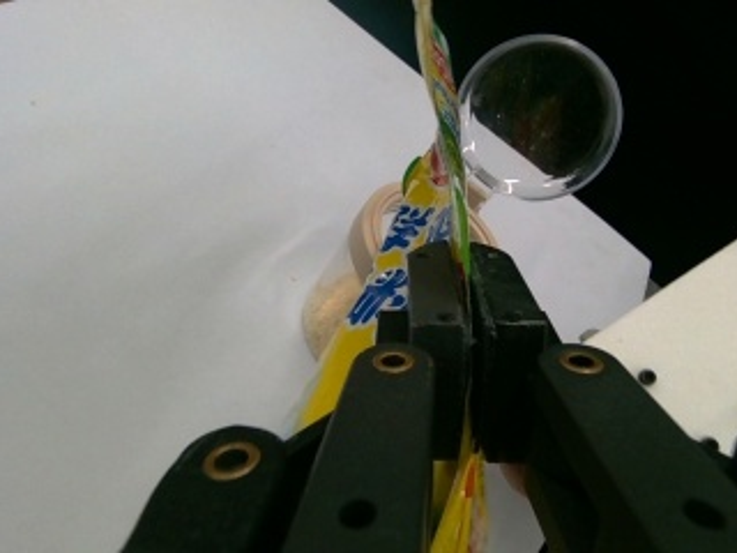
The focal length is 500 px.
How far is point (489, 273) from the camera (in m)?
0.10
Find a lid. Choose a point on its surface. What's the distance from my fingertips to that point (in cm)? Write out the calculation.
Where the fingertips would meet: pixel (448, 309), depth ~ 11.4 cm
Lid: pixel (540, 118), depth ~ 24.8 cm
Forward = object depth - fingertip depth = 24.8 - 11.4 = 13.4 cm
Right of the fingertips ~ 5.7 cm
Down from the fingertips ~ -8.6 cm
Total distance = sqrt(forward**2 + right**2 + down**2) = sqrt(13.4**2 + 5.7**2 + (-8.6)**2) = 16.9 cm
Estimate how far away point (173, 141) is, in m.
0.32
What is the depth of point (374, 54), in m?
0.48
